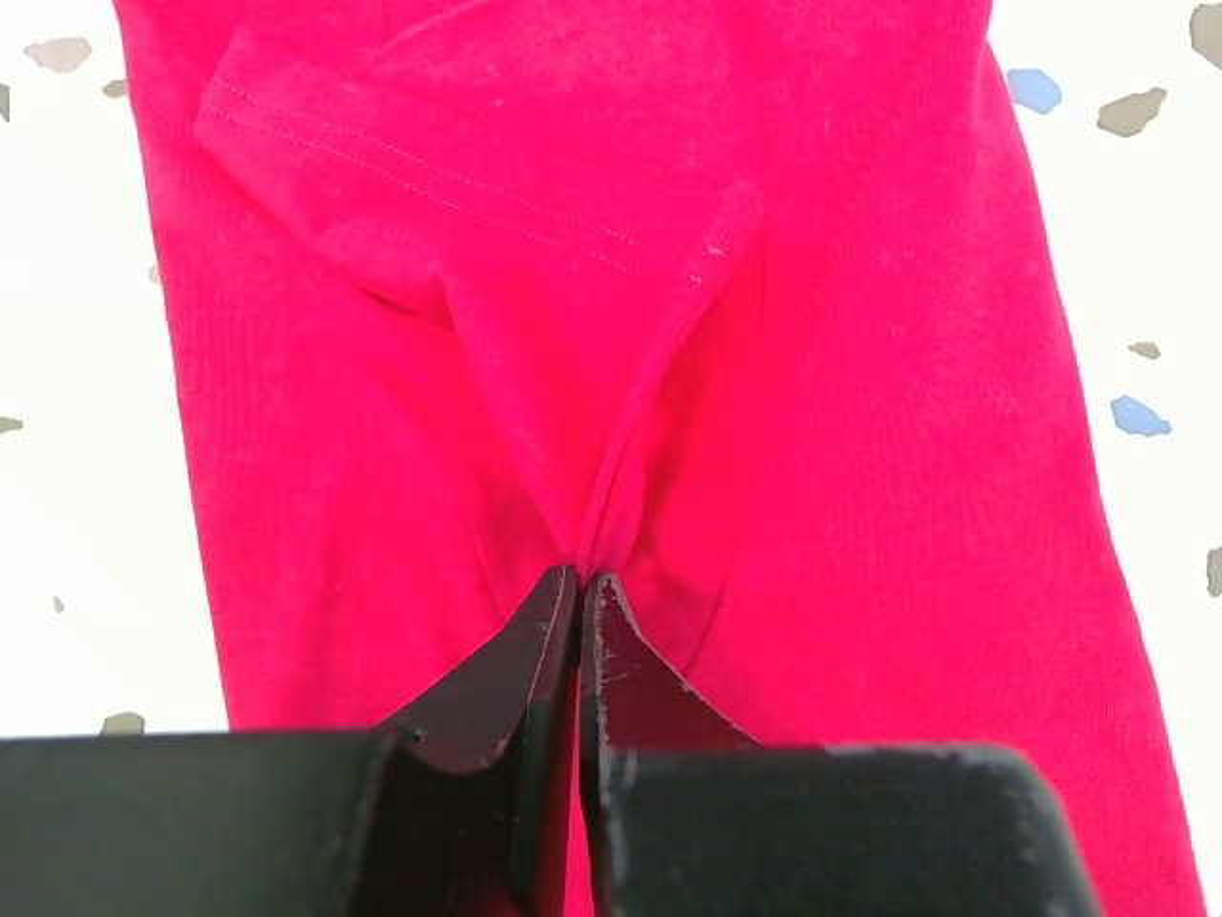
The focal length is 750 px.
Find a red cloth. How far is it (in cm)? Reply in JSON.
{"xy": [659, 291], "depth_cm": 19.0}
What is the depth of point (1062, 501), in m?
0.18
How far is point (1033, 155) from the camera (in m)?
0.20
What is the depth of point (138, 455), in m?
0.21
